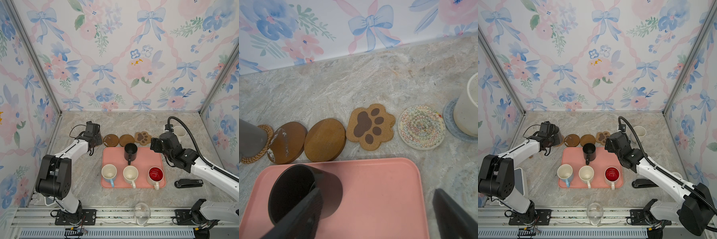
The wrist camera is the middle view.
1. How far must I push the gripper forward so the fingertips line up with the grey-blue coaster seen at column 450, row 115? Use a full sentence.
The forward distance from the fingertips along the approach axis to the grey-blue coaster seen at column 450, row 115 is 21.3 centimetres.
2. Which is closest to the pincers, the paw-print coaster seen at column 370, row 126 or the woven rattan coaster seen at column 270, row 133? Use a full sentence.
Between the paw-print coaster seen at column 370, row 126 and the woven rattan coaster seen at column 270, row 133, my fingertips are closest to the paw-print coaster.
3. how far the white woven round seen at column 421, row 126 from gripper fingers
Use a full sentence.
The white woven round seen at column 421, row 126 is located 23.8 centimetres from the end effector's fingertips.
